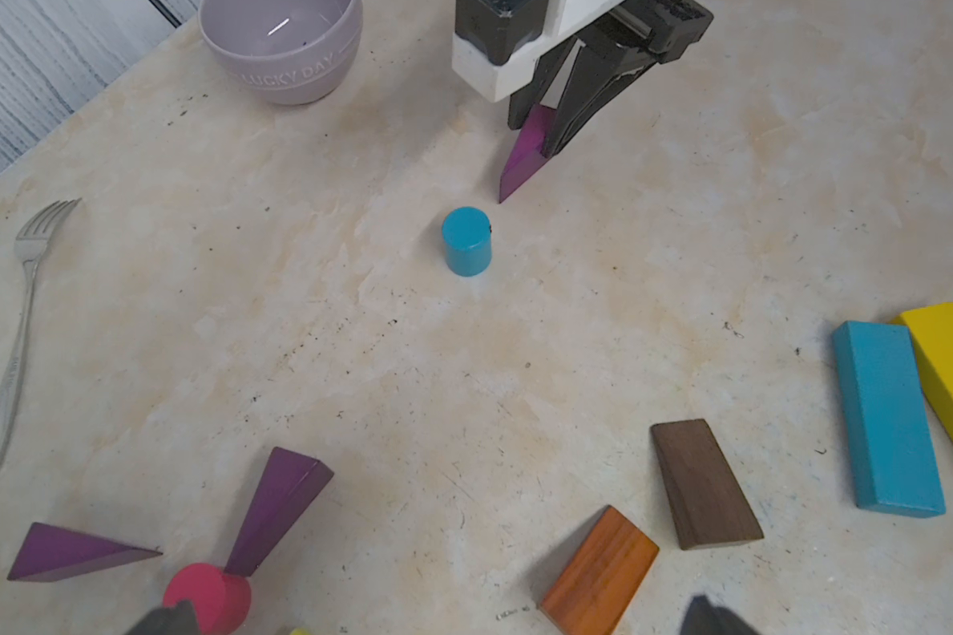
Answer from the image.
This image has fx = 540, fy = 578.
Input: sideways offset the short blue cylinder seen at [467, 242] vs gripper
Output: Roughly 2.6 cm to the right for the short blue cylinder seen at [467, 242].
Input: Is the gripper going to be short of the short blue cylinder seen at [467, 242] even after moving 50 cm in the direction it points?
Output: nope
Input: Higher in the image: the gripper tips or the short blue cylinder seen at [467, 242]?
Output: The short blue cylinder seen at [467, 242] is higher in the image.
